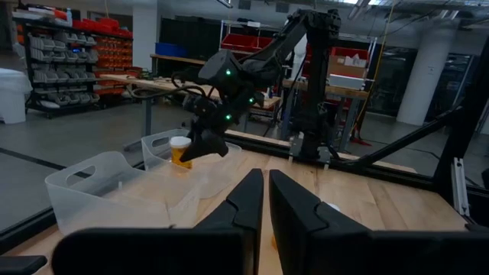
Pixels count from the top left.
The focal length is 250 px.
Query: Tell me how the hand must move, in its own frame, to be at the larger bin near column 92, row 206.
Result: left: 0.217 m, then down: 0.141 m, then forward: 0.182 m
